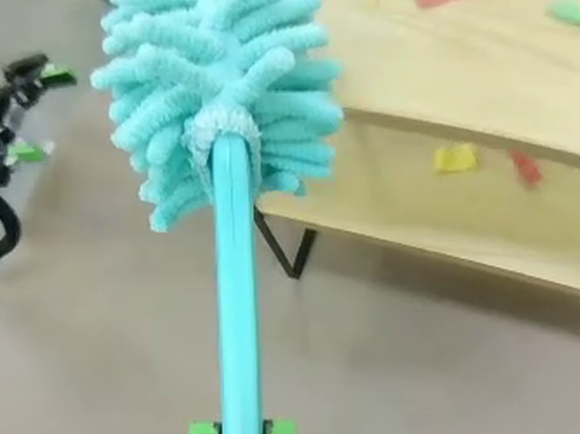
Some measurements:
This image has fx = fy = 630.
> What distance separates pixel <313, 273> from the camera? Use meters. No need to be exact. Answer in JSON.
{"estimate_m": 0.68}
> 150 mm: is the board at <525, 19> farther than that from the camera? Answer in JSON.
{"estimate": true}
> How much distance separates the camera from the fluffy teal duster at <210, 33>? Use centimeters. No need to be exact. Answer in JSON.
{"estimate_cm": 16}
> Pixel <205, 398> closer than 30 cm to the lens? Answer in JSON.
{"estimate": false}
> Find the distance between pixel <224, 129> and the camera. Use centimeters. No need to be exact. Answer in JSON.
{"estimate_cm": 15}
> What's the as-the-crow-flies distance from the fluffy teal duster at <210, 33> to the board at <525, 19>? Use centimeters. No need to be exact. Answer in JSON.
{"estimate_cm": 26}
